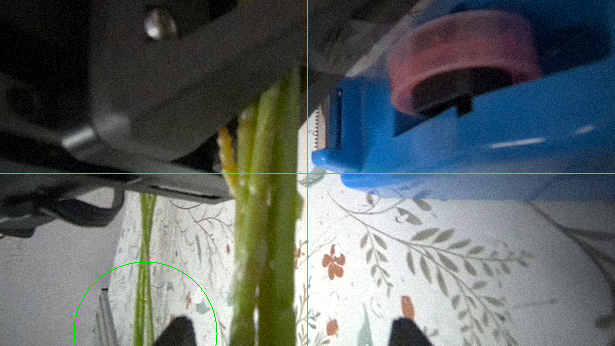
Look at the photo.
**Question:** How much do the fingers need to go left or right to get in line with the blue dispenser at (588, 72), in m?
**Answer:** right 0.058 m

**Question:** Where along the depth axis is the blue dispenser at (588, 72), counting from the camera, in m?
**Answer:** approx. 0.071 m

